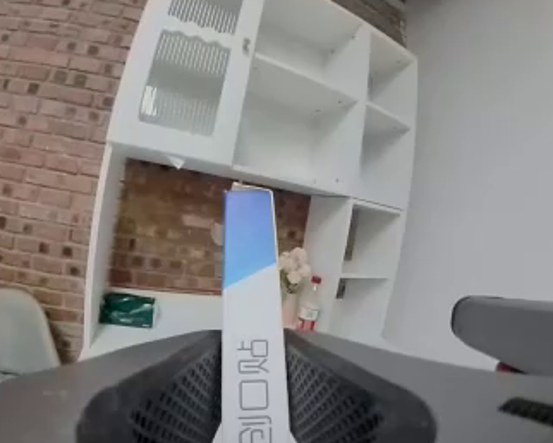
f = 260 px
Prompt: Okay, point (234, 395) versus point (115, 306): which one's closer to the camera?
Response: point (234, 395)

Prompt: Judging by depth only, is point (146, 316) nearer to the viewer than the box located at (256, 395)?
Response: No

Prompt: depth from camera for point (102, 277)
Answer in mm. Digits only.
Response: 666

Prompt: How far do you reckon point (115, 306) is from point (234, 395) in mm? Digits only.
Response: 799

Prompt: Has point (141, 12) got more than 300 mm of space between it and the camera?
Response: Yes

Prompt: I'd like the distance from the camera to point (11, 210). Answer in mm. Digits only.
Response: 637

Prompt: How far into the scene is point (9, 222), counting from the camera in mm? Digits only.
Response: 638

